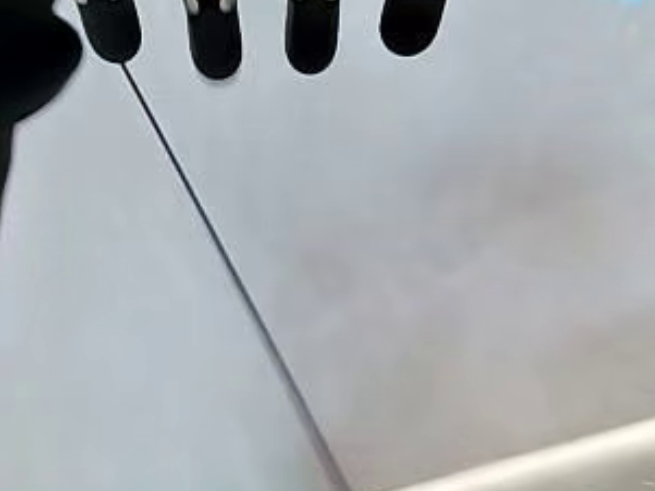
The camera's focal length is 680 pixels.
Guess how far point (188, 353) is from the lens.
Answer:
About 66.6cm.
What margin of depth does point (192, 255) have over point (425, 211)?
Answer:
About 10.1cm.
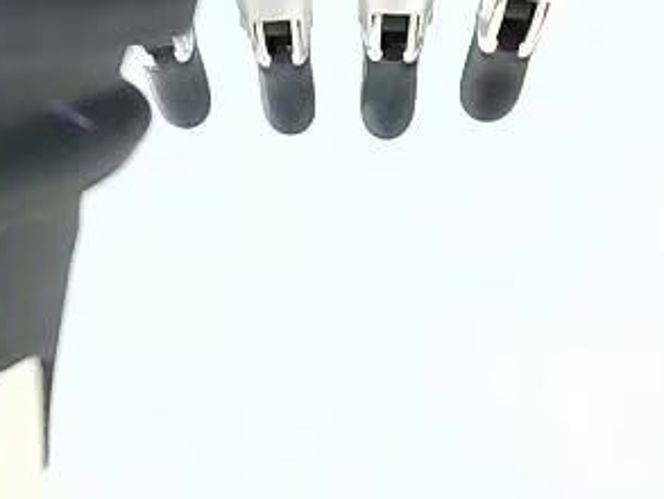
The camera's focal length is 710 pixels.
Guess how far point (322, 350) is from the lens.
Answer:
About 65.8cm.
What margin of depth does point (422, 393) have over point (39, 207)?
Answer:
About 56.1cm.
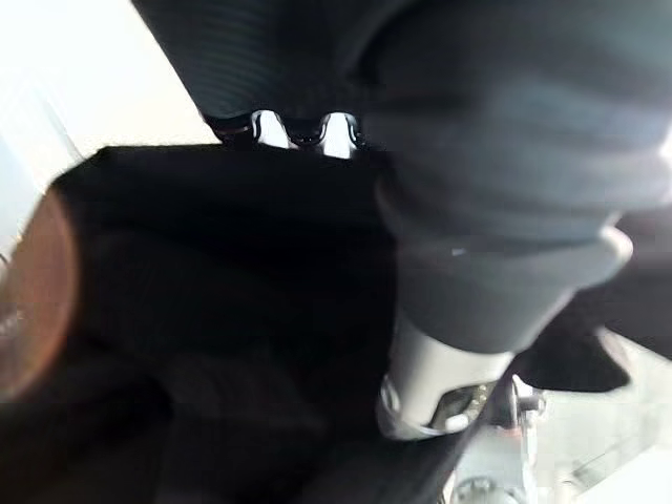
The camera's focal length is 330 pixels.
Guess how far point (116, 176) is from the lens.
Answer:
About 13.2cm.
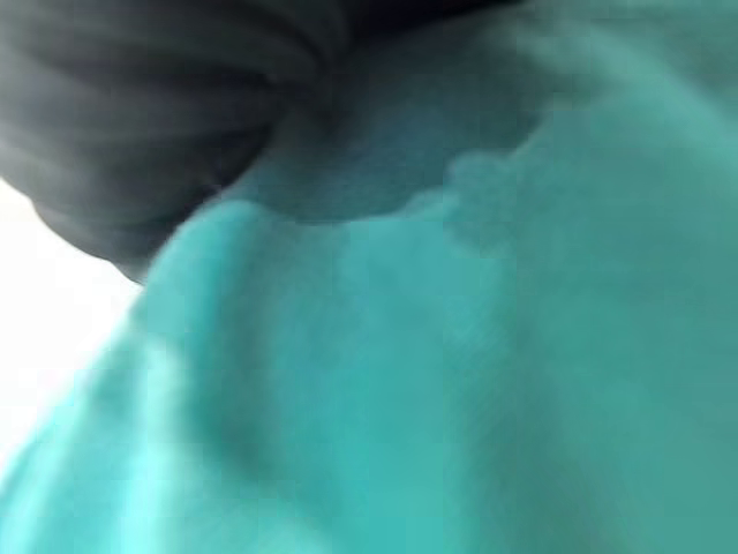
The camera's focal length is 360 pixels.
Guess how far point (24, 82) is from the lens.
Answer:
About 6.6cm.
